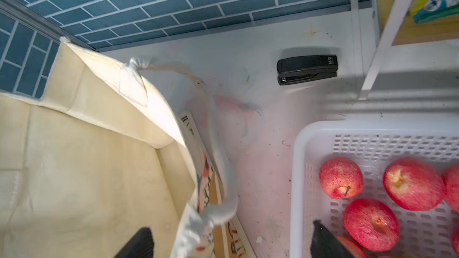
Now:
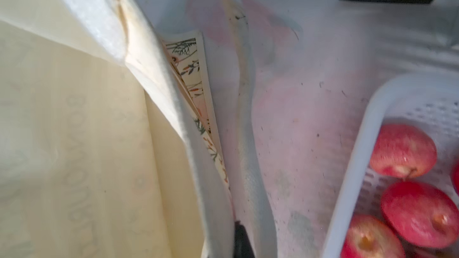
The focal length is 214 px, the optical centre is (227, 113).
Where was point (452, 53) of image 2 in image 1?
[362, 102]
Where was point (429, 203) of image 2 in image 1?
[367, 211]
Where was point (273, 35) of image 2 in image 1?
[244, 116]
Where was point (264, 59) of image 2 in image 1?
[241, 133]
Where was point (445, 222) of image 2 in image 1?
[382, 223]
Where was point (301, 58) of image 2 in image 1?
[266, 127]
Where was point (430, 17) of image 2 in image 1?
[341, 83]
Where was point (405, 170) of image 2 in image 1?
[344, 190]
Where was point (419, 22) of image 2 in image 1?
[334, 88]
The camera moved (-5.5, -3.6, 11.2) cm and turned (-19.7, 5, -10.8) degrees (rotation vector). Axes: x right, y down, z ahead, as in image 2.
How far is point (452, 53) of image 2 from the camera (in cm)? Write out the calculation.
In image 1: (362, 102)
Lens distortion: small
Corrected for the turn = (362, 102) rotated by (19.7, -5, 10.8) degrees = (351, 52)
Parallax in x = 351 - 452 = -101 px
Pixels from centre = 351 - 227 = 124 px
Depth = (focal length * move right - pixels from centre * move ahead) / parallax = (214 * (-5.5) - 124 * 11.2) / (-101) = (-1177 - 1388.8) / (-101) = -2565.8 / (-101) = 25.4 cm
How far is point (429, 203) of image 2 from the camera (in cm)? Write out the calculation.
In image 1: (367, 211)
Lens distortion: small, but non-square pixels can throw off triangulation
Estimated depth ≈ 20.4 cm
